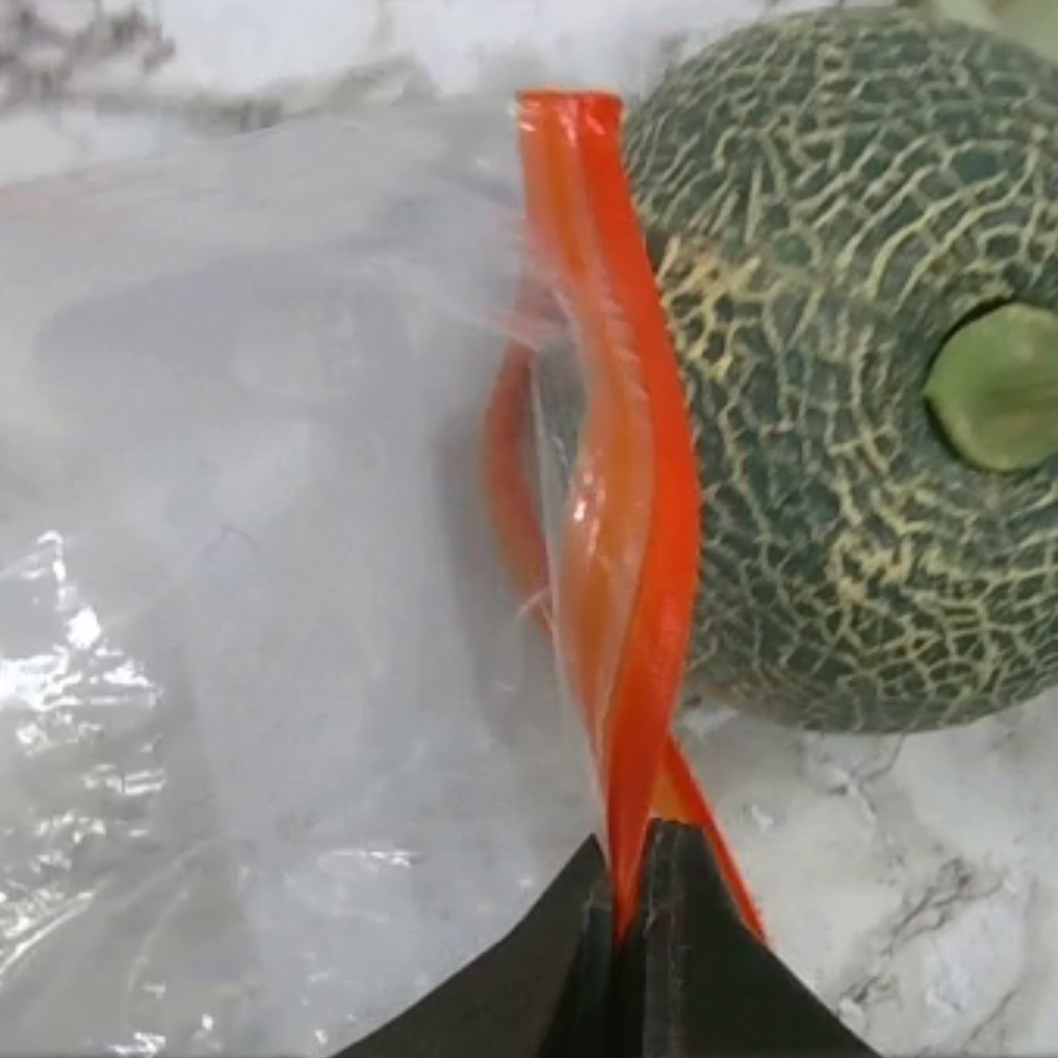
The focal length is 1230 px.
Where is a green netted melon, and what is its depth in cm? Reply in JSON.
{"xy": [859, 179], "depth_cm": 16.0}
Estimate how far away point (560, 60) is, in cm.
28.5
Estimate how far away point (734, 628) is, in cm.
18.3
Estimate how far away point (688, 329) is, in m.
0.165
